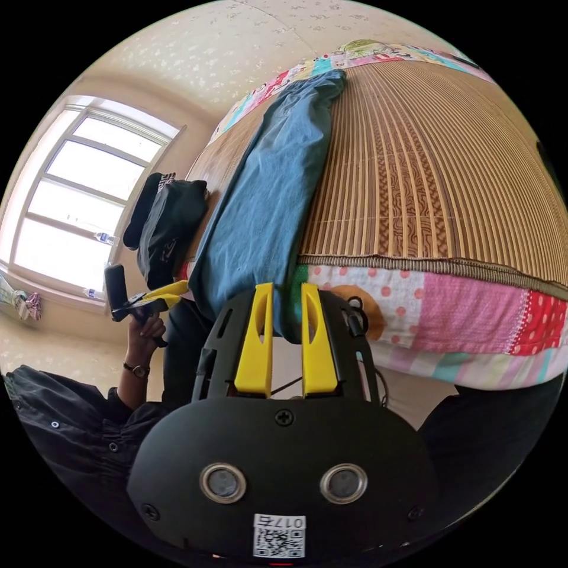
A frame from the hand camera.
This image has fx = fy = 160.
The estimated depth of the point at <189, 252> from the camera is 47.0 centimetres.
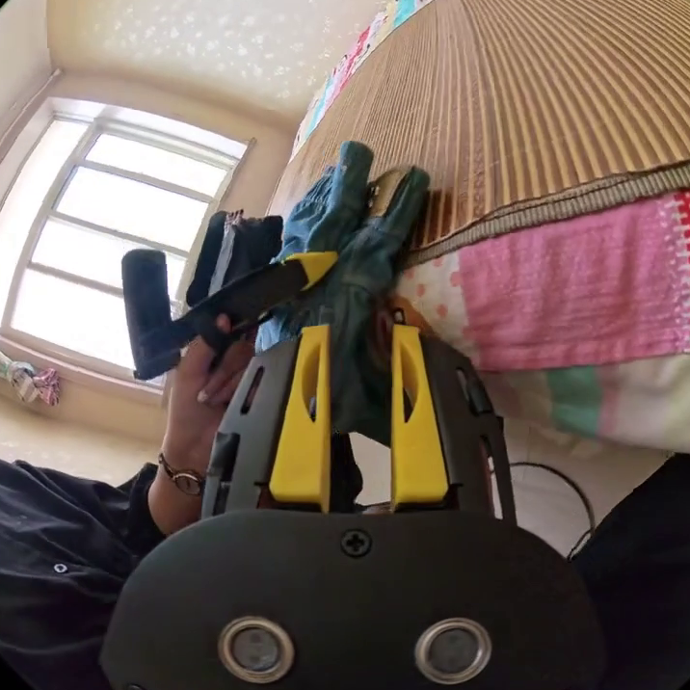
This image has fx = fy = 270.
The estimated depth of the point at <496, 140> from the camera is 14.5 centimetres.
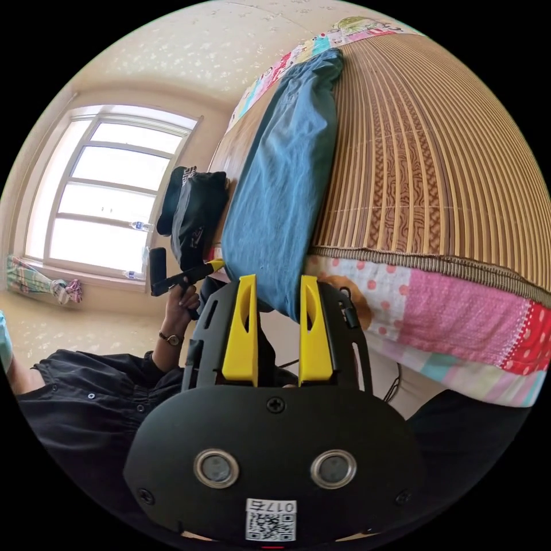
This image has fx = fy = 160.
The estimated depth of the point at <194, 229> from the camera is 50.0 centimetres.
